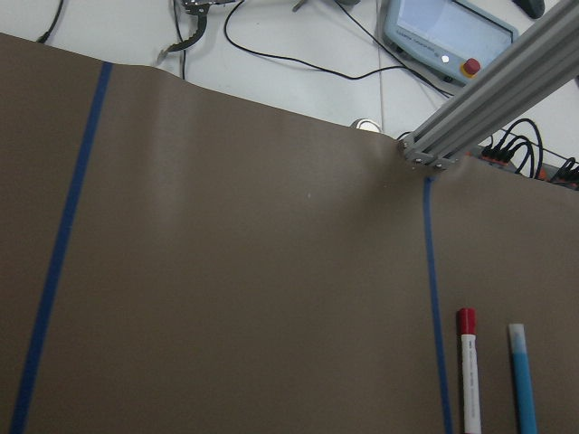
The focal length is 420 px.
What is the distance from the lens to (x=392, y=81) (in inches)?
29.72

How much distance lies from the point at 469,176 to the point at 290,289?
1.036 feet

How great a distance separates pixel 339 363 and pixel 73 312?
25.4 centimetres

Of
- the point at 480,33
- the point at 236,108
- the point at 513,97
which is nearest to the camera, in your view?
the point at 513,97

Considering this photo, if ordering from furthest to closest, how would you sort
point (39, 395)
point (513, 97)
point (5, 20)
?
point (5, 20) > point (513, 97) > point (39, 395)

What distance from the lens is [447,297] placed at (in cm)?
50.1

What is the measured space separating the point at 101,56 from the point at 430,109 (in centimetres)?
54.7

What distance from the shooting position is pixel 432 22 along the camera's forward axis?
812mm

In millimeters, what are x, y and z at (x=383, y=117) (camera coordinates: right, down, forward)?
(160, -174, 717)

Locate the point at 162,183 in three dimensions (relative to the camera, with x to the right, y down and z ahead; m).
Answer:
(-0.129, -0.036, 0.428)

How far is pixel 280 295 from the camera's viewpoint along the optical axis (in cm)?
43.0

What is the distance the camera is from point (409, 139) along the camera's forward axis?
542mm

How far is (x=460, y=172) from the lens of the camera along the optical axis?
577 mm

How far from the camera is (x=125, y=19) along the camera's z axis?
1.992ft

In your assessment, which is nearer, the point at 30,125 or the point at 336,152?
the point at 30,125

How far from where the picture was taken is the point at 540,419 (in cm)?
48.6

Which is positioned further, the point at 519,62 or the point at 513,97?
the point at 513,97

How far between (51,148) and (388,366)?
0.403 metres

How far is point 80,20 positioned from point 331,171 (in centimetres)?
41.2

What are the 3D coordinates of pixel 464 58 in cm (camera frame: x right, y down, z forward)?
(33.3, -30.6, 79.9)

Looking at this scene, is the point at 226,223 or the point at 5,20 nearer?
the point at 226,223

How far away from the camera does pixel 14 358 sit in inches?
13.19

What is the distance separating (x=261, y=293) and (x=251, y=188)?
0.379 feet
